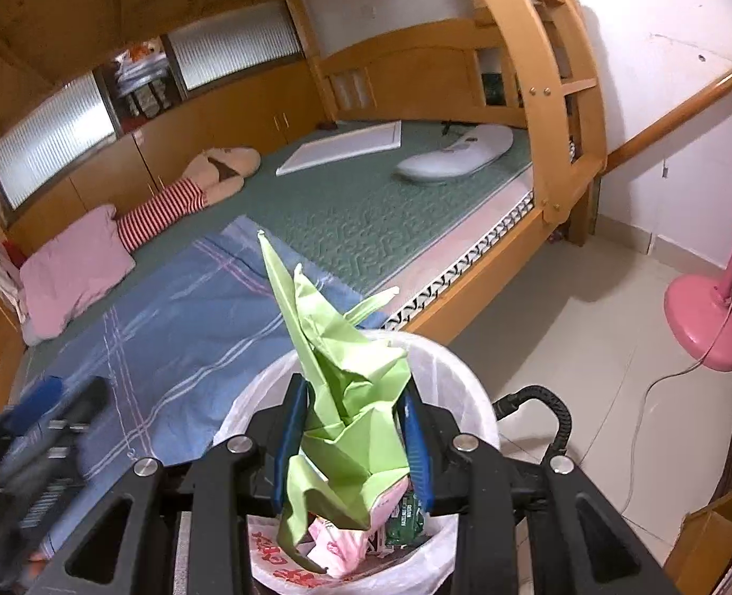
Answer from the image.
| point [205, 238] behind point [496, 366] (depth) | 139 mm |
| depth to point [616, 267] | 858 mm |
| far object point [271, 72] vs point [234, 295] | point [271, 72] |
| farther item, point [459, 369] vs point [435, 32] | point [435, 32] |
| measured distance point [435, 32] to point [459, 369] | 1229 mm |
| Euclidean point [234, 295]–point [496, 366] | 610 mm |
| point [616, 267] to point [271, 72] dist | 1854 mm |
